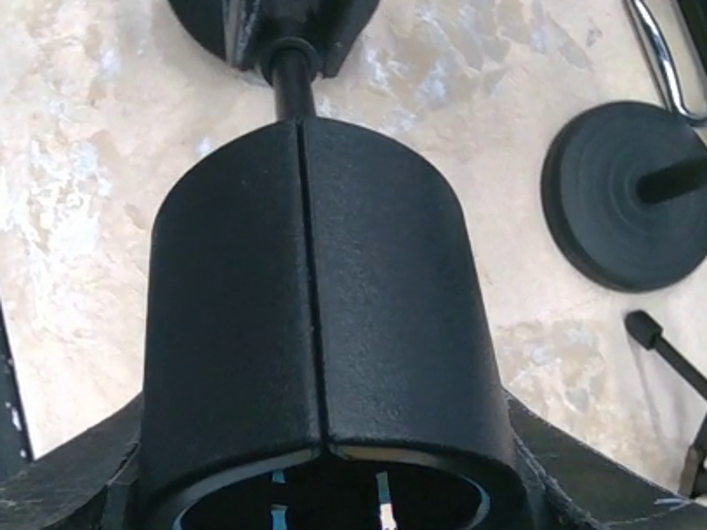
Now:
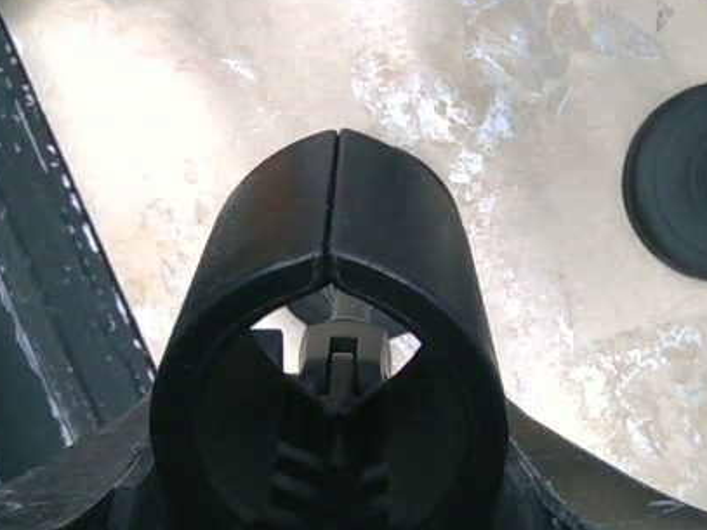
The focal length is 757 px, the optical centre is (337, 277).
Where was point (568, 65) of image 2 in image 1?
[508, 52]
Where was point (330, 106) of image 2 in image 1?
hidden
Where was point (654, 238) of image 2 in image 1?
[567, 234]
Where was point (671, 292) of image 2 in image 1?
[571, 292]
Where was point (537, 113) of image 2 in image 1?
[473, 88]
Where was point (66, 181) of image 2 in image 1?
out of view
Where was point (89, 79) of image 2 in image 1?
out of view
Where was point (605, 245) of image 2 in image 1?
[518, 232]
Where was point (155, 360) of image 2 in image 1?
out of view
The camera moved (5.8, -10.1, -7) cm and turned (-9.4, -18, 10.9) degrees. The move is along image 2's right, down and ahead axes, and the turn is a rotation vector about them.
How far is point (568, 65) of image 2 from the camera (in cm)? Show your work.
In image 1: (508, 52)
Lens distortion: small
With the camera's turn undone = (508, 52) rotated by (9.4, 18, -10.9) degrees = (739, -193)
Shift in y = -193 - 65 = -258 px
Pixels from centre = -193 - 277 = -470 px
Depth = (focal length * move down - pixels from centre * move ahead) / shift = (757 * (-10.1) - (-470) * (-7)) / (-258) = (-7645.7 - 3290) / (-258) = -10935.7 / (-258) = 42.4 cm
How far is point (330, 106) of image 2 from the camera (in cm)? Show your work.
In image 1: hidden, so can't triangulate
Estimated depth ~ 43.5 cm
